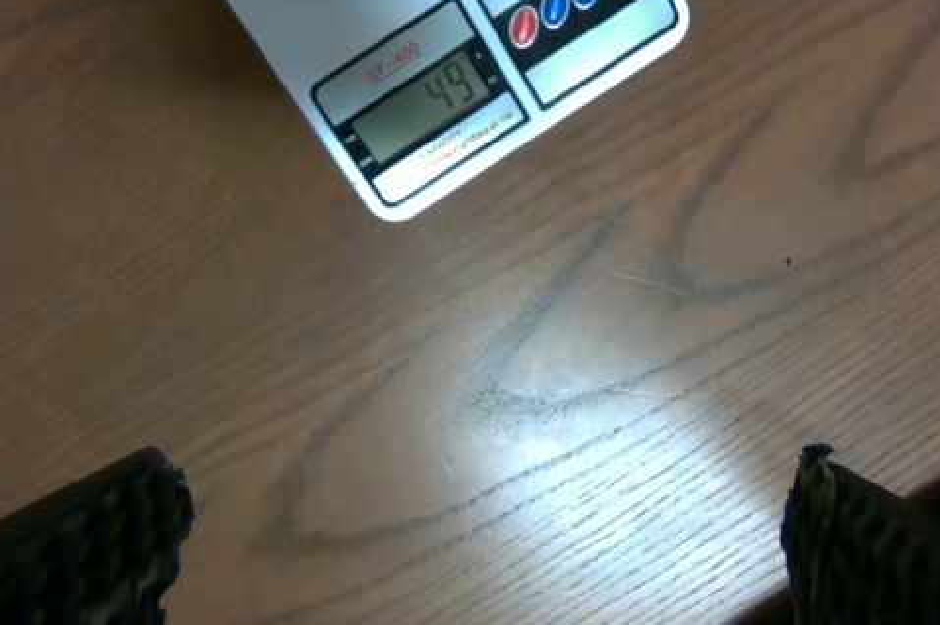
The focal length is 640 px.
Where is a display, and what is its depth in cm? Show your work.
Position in the image: (441, 95)
Edge pixels: (366, 143), (475, 73)
Apparent size = √((475 − 366)² + (143 − 73)²) = 130 px
Physical size ≈ 5.0 cm
Depth = focal length × physical size ÷ apparent size = 640 × 5.0 ÷ 130 = 24.6 cm
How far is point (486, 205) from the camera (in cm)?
27.2
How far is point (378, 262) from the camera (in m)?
0.271
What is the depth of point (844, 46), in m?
0.276
